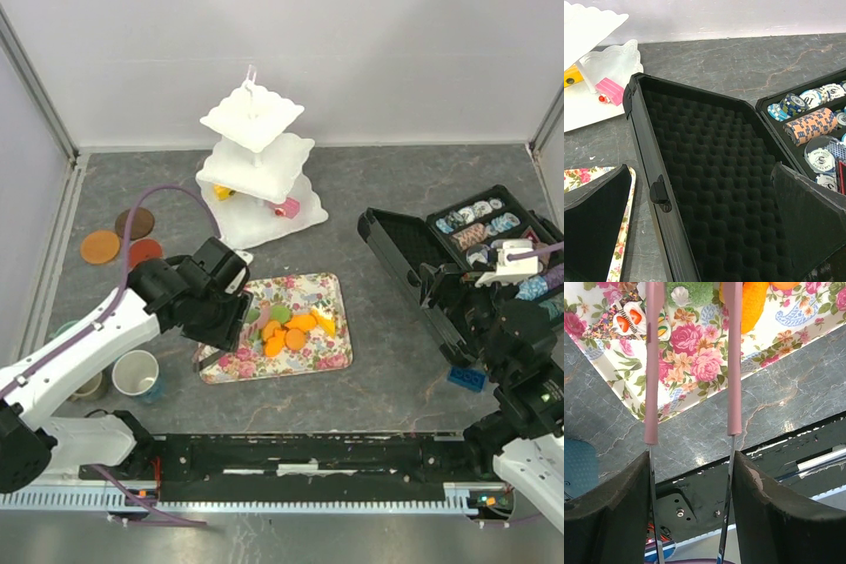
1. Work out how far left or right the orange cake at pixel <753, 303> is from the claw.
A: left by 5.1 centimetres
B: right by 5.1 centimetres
B
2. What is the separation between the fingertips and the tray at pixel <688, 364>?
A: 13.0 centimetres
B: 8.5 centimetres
A
